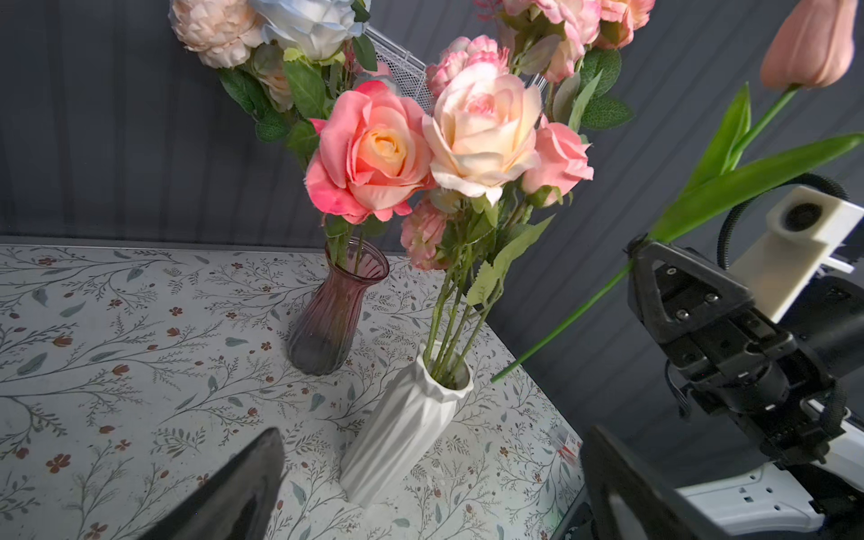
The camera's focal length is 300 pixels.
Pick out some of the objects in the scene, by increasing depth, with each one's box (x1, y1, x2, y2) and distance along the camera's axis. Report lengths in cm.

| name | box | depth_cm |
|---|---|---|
| peach peony flower | [423, 62, 541, 204] | 16.7 |
| pink rose | [305, 81, 434, 224] | 18.1 |
| pink rose | [426, 35, 509, 98] | 21.0 |
| pink rose | [522, 117, 594, 206] | 22.7 |
| peach peony flower | [169, 0, 263, 68] | 23.5 |
| pink rose | [400, 198, 448, 270] | 27.3 |
| peach peony flower | [252, 44, 293, 112] | 27.4 |
| white ceramic vase | [340, 344, 473, 508] | 32.1 |
| pink glass vase | [288, 238, 389, 376] | 46.9 |

